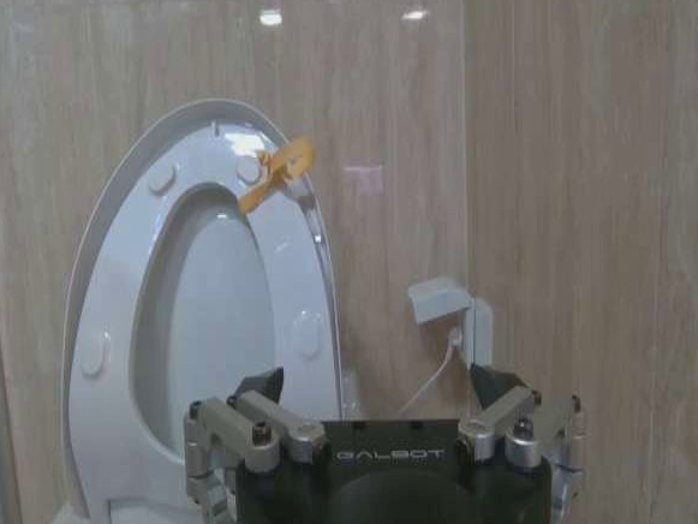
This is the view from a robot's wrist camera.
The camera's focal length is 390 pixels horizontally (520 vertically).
pixel (464, 15) z-depth (centimetres): 83.2
pixel (220, 208) z-depth (centimetres): 61.2
pixel (224, 284) z-depth (centimetres): 61.1
pixel (249, 179) z-depth (centimetres): 57.9
pixel (267, 329) z-depth (centimetres): 59.6
pixel (433, 4) z-depth (centimetres): 83.9
